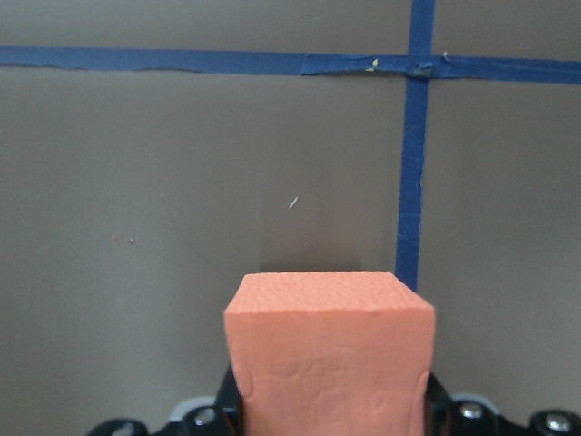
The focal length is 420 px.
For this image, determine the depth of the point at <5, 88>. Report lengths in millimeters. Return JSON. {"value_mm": 185}
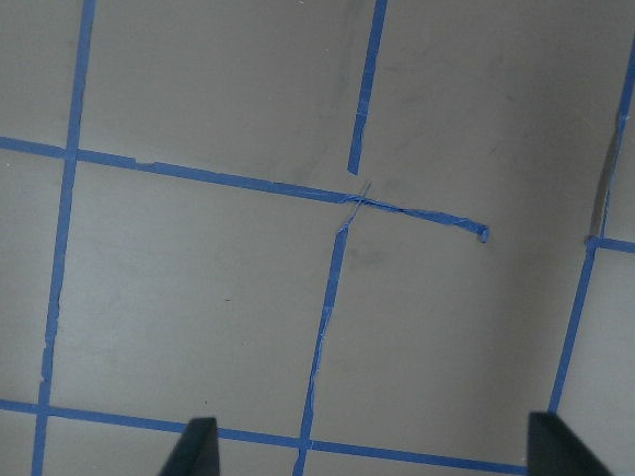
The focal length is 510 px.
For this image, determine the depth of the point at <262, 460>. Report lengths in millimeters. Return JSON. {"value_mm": 489}
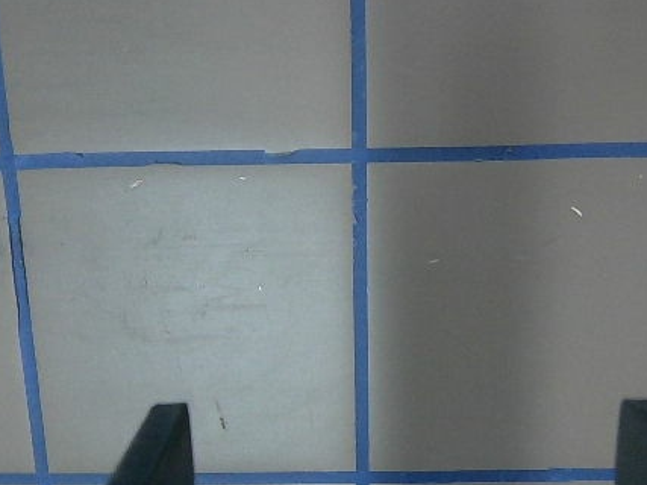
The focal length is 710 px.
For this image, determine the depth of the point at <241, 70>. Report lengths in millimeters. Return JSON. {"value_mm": 472}
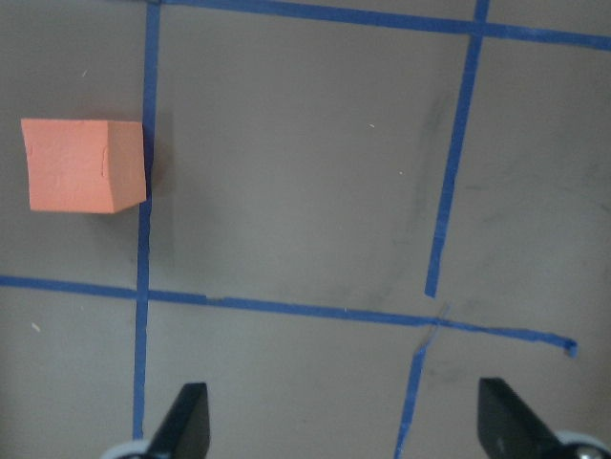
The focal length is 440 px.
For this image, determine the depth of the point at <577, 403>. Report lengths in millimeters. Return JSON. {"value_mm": 397}
